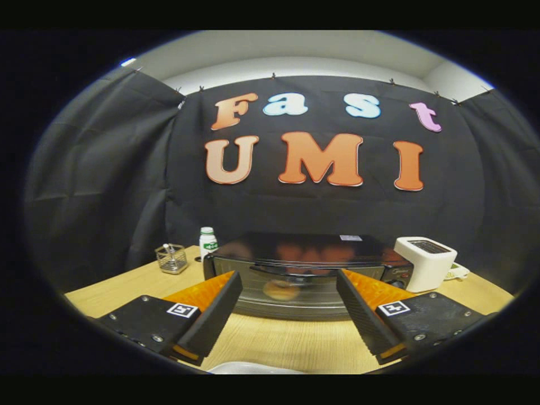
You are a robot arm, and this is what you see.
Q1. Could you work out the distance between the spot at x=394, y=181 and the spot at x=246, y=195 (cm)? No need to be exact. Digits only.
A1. 65

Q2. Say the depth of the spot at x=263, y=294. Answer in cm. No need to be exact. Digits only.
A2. 30

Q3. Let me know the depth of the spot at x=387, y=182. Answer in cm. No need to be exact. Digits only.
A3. 65

